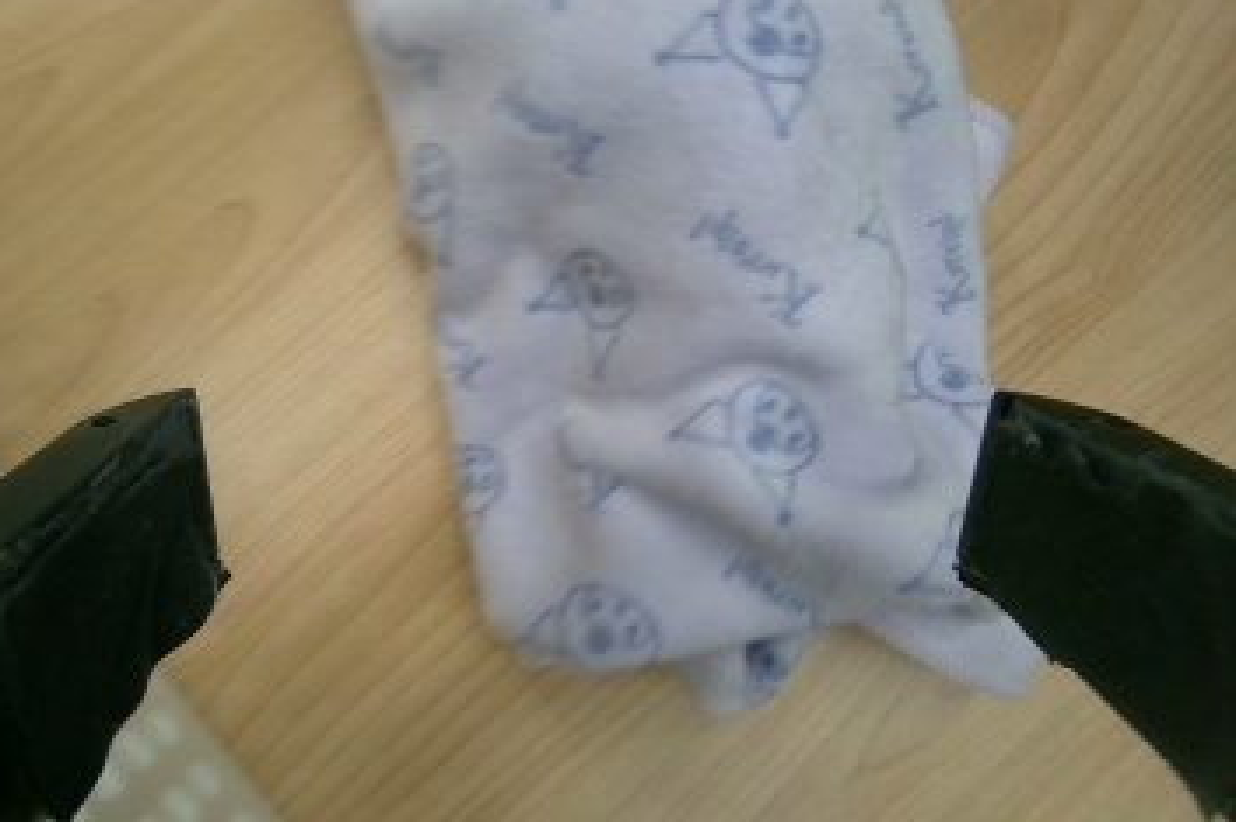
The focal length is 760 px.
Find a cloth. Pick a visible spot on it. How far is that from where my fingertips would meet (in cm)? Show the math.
Where the fingertips would meet: pixel (575, 416), depth ≈ 11.2 cm
Cloth: pixel (712, 299), depth ≈ 14.9 cm
Ahead = object depth − fingertip depth = 14.9 − 11.2 = 3.7 cm
Right of the fingertips ≈ 3.0 cm
Down from the fingertips ≈ -2.2 cm
Total distance = √(ahead² + right² + down²) = √(3.7² + 3.0² + (-2.2)²) = 5.2 cm
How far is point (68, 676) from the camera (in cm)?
6.4
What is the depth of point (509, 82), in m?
0.157
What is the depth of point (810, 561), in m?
0.150
